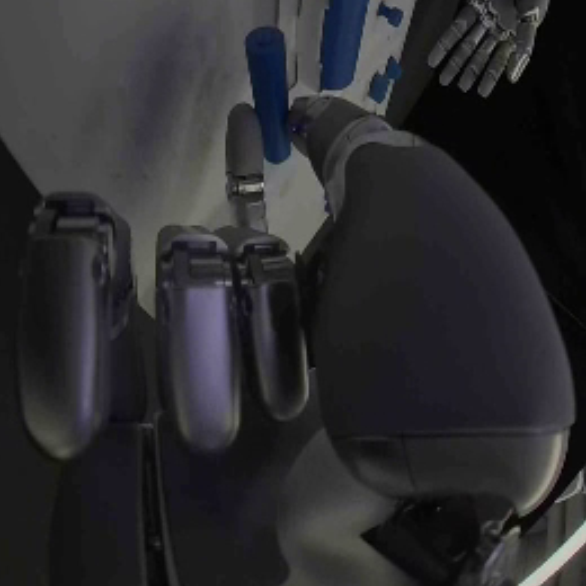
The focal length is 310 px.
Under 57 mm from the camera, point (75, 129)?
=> Nope.
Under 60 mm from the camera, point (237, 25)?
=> Nope.
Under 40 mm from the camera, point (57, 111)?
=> Nope.
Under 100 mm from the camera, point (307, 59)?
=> Nope.
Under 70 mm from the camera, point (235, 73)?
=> Nope.
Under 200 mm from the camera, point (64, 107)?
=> Yep.
